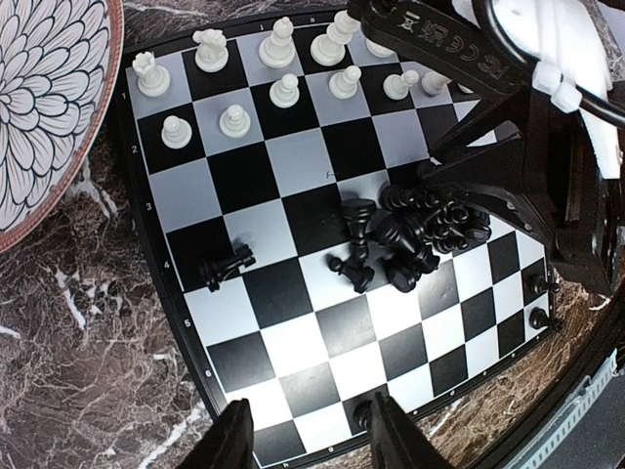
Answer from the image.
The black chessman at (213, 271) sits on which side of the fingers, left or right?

Left.

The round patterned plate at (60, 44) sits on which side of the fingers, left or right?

Left.

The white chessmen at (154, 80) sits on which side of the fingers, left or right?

Left.

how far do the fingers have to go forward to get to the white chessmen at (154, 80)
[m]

0.103 m.

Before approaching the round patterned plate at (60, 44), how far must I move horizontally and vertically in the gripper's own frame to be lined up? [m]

0.155 m left / 0.136 m up.

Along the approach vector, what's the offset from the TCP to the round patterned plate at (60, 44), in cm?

11.8 cm.

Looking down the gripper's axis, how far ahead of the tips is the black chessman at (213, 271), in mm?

75 mm.

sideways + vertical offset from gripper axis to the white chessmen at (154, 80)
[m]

0.079 m left / 0.099 m up.

